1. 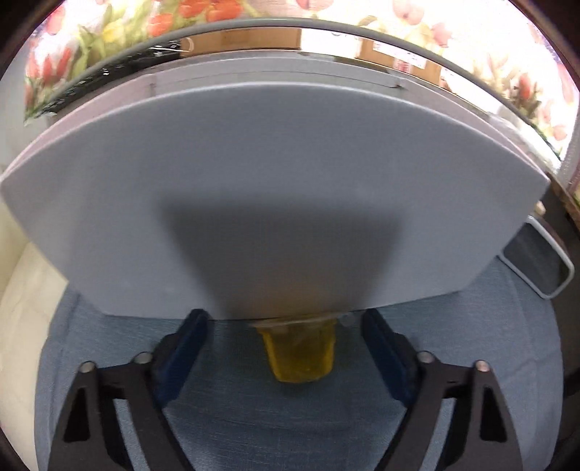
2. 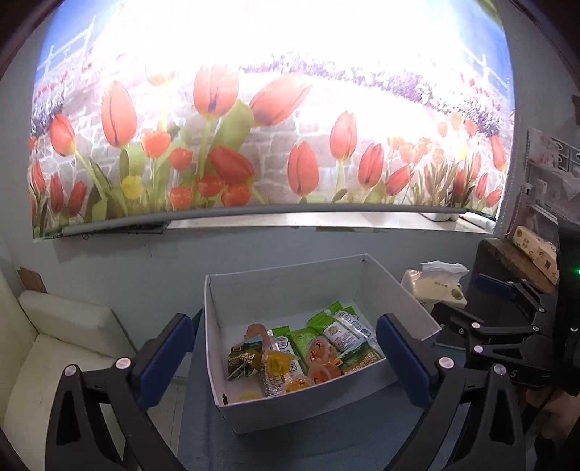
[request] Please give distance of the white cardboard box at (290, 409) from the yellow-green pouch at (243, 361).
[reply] 105 mm.
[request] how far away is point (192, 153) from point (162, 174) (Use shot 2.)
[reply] 71 mm.
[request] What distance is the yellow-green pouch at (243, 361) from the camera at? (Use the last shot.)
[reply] 280 mm.
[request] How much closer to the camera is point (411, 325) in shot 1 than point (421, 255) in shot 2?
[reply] 417 mm.
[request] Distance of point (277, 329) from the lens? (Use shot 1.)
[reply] 104 mm.
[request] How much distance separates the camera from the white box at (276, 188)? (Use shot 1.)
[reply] 56 mm.
